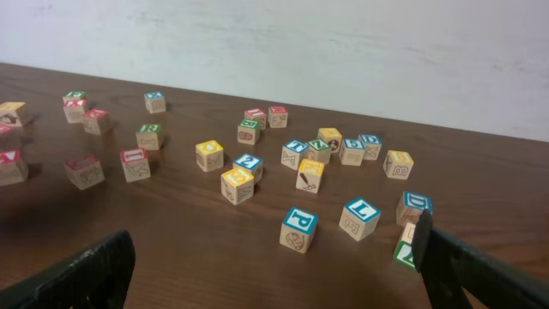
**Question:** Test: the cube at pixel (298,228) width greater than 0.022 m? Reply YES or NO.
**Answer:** YES.

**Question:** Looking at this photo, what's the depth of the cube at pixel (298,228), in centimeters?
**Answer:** 27.9 cm.

